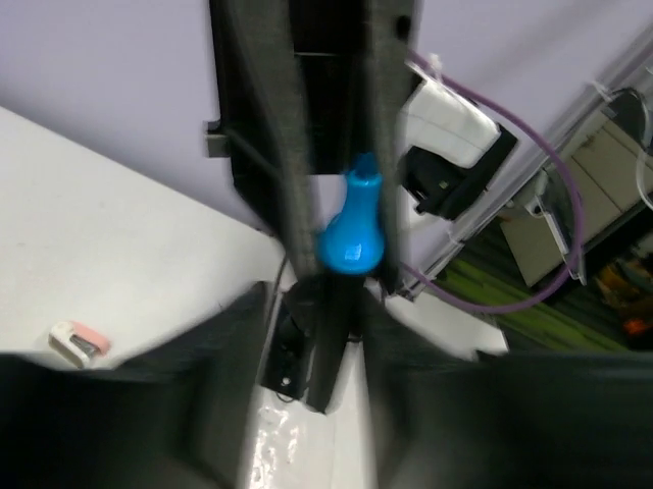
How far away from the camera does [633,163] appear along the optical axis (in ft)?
9.810

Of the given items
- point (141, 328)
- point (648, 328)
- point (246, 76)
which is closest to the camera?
point (246, 76)

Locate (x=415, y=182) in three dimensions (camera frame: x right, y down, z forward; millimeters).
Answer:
(105, -77, 472)

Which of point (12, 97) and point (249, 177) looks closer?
point (249, 177)

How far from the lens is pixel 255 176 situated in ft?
0.534

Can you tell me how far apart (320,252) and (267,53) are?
6.1 centimetres

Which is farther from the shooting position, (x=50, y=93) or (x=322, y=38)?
(x=50, y=93)

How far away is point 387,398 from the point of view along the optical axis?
6.4 cm

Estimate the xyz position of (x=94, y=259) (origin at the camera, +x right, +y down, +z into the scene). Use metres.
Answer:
(-0.358, 0.017, 0.613)

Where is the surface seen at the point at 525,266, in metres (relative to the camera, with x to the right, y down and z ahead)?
(1.741, 0.159, 3.478)

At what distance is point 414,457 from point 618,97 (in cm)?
79.9

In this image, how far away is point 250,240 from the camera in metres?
0.818

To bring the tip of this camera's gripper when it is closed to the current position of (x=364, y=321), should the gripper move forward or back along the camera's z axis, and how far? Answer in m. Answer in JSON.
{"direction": "back", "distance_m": 0.042}

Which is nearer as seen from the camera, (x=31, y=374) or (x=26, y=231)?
(x=31, y=374)

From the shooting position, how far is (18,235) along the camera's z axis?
22.78 inches

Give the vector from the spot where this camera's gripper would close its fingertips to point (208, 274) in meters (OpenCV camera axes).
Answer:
(-0.201, 0.030, 0.553)

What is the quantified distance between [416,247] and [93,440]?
2.837 ft

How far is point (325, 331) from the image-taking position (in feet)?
0.439

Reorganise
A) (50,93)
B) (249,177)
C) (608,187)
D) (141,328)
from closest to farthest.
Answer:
1. (249,177)
2. (141,328)
3. (50,93)
4. (608,187)

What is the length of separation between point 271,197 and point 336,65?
0.051 meters

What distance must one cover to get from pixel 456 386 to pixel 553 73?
0.754m

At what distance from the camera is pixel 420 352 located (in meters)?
0.083

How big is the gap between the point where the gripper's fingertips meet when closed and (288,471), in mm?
475

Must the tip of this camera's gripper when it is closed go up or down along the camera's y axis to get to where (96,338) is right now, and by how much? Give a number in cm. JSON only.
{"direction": "down", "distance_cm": 10.0}

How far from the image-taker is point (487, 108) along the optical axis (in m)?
0.673

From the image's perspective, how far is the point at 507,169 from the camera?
2.427 feet

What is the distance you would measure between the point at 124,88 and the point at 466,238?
28.40 inches
